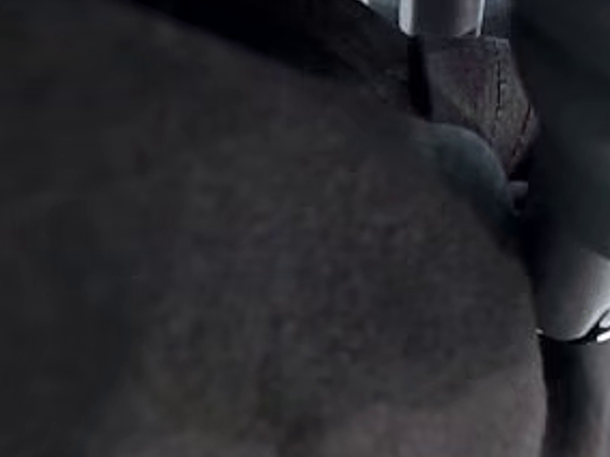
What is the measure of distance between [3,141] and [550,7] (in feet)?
0.206

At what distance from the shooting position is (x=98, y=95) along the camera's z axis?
8.8cm

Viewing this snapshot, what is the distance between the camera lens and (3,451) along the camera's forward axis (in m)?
0.076

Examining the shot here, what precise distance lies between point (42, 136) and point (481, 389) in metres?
0.066

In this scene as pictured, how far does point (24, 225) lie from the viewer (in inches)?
3.24

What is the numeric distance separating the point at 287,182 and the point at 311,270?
13mm

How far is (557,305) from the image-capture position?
96 mm

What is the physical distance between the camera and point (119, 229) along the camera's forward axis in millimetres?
86

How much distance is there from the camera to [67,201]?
0.277 feet

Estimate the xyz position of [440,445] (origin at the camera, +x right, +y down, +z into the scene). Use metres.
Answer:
(0.019, 0.030, 0.093)

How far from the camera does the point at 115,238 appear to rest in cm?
8.6

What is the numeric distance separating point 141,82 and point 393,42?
4.2 centimetres

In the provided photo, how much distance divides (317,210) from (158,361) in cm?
2.8

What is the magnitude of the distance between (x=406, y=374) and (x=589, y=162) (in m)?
0.038

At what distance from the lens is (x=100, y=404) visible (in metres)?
0.080

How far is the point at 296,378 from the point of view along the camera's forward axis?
8.9 centimetres

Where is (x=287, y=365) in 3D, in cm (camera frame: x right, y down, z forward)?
(-0.2, 1.8, 8.9)

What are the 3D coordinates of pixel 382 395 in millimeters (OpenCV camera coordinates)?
(11, 23, 91)
